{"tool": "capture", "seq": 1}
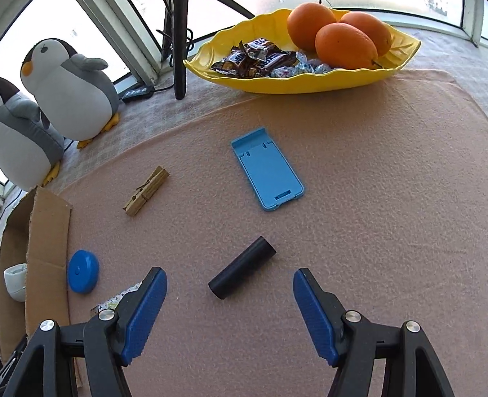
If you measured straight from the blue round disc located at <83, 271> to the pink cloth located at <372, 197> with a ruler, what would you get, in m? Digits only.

0.283

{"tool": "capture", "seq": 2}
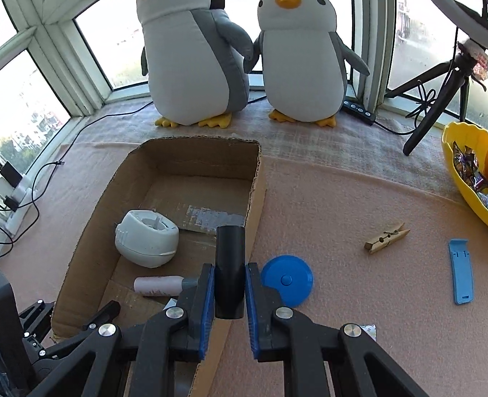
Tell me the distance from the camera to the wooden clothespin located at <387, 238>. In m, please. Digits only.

0.192

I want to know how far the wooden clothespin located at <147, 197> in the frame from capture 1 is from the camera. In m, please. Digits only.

0.210

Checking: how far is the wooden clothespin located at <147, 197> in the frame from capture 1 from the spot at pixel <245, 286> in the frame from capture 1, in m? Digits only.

0.132

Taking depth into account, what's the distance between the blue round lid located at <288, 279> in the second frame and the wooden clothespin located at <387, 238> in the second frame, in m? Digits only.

0.113

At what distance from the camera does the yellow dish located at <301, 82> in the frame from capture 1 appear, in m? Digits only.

0.169

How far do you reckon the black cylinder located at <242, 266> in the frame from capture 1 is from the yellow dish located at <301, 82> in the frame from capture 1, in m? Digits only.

0.156

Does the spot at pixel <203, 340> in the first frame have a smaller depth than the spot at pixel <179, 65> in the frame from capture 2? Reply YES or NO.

YES

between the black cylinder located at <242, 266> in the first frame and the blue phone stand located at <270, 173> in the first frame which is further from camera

blue phone stand

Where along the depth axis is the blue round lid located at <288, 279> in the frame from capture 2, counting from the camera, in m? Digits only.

0.187

